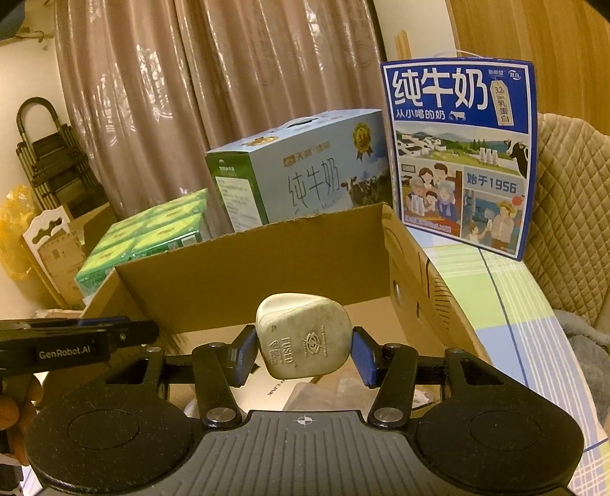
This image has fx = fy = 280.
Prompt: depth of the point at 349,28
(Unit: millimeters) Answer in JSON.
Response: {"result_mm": 920}

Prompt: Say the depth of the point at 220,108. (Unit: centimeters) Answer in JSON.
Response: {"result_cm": 115.7}

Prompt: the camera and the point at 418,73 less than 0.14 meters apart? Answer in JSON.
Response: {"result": false}

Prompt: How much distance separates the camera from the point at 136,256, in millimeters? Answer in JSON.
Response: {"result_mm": 409}

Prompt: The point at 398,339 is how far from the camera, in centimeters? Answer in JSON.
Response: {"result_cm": 29.6}

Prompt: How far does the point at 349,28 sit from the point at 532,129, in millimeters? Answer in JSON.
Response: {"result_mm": 1112}

